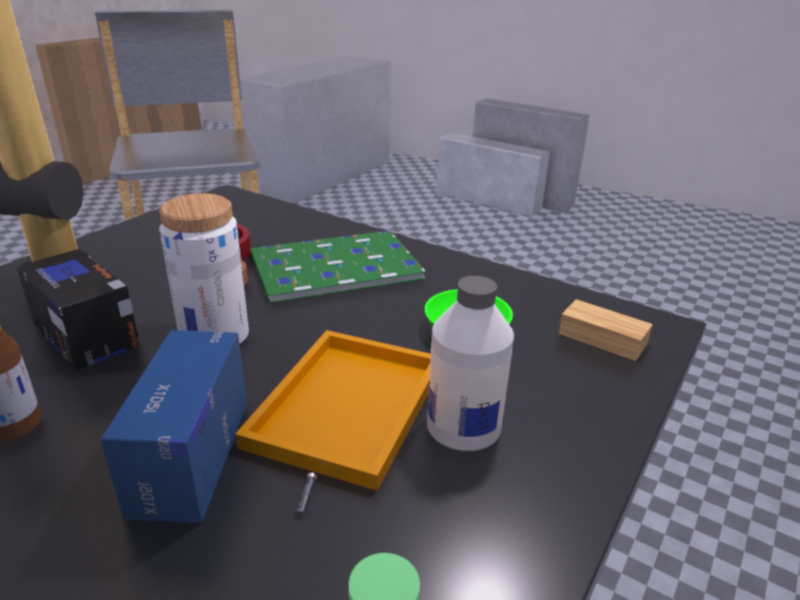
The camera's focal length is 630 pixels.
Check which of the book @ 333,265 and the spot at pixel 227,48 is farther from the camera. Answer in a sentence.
For the book @ 333,265 versus the spot at pixel 227,48, the deeper object is the spot at pixel 227,48.
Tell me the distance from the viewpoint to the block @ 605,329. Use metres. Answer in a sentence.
Measured from the camera, the block @ 605,329 is 0.645 m away.
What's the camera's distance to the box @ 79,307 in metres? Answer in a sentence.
The depth of the box @ 79,307 is 0.580 m.
